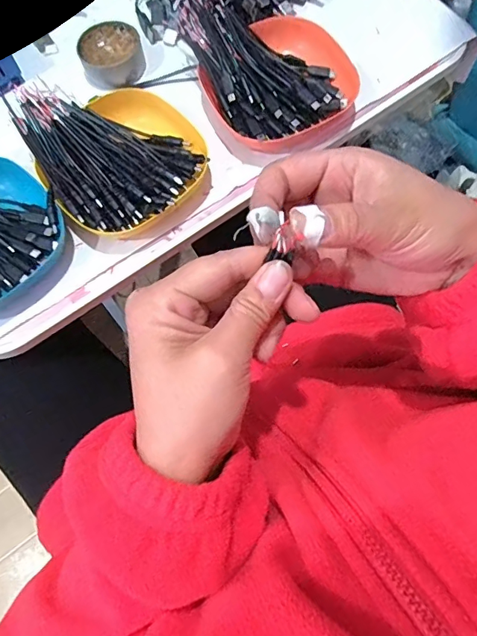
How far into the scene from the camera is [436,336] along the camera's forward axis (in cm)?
27.1

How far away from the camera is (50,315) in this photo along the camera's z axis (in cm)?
40.0

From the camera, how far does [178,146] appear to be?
1.418 ft

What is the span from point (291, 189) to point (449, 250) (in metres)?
0.088

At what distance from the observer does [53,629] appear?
234mm

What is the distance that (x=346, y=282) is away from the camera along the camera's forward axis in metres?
0.278

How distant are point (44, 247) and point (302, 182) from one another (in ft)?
0.845

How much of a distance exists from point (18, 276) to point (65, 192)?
8.2 centimetres

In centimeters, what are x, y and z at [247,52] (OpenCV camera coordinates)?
(0.9, -25.1, 44.0)

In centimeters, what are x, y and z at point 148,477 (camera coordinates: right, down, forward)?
(-4.1, 7.2, 21.1)

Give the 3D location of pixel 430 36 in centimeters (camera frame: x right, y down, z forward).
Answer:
(20.0, -29.2, 48.3)

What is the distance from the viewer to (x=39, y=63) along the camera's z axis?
493 millimetres

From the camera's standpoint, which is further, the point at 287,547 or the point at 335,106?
the point at 335,106

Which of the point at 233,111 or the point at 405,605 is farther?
the point at 233,111

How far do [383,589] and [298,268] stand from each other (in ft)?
0.480

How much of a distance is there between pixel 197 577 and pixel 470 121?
870mm

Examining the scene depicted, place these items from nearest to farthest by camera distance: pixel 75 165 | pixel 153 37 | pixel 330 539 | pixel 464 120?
pixel 330 539, pixel 75 165, pixel 153 37, pixel 464 120

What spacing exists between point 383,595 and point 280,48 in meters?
0.468

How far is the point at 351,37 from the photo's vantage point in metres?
0.499

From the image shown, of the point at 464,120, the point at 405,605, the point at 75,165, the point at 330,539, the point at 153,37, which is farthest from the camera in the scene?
the point at 464,120

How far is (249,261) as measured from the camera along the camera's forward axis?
0.225 m

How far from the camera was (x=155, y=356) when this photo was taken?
20.8 cm
